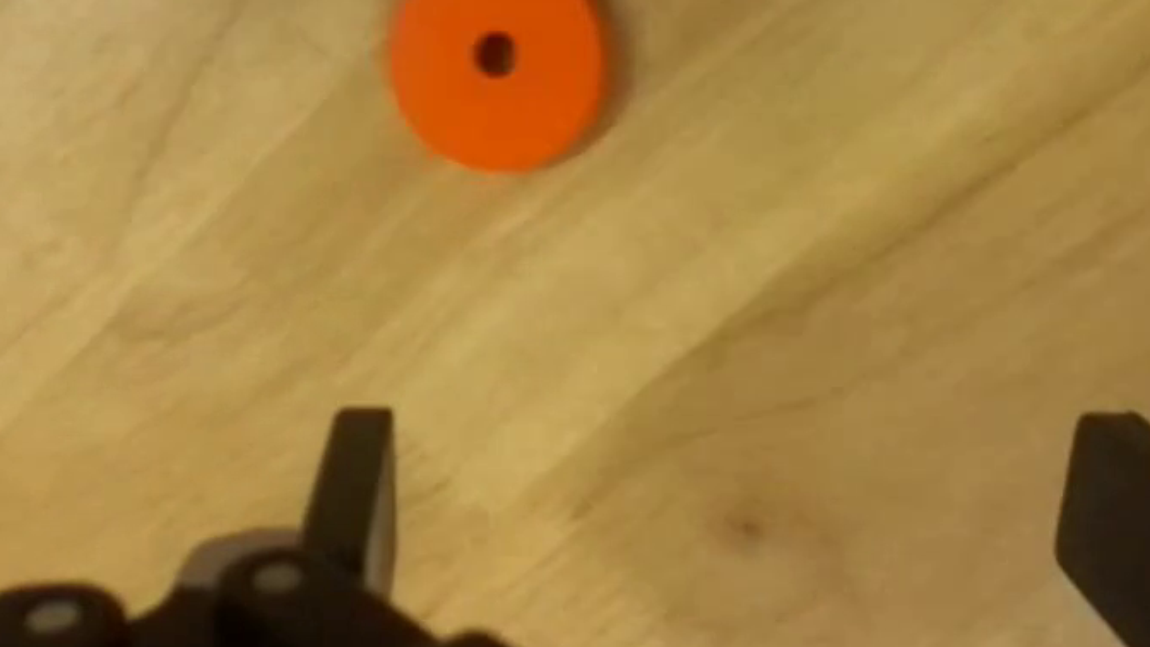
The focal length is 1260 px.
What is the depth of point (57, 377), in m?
0.242
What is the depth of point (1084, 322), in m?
0.214
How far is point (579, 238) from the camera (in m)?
0.222
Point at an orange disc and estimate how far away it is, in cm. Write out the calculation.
Position in the image: (498, 41)
Opposite edges: (389, 59), (606, 59)
Apparent size = 606 − 389 = 217 px
True size ≈ 3.6 cm
Depth = focal length × true size ÷ apparent size = 1260 × 3.6 ÷ 217 = 20.9 cm
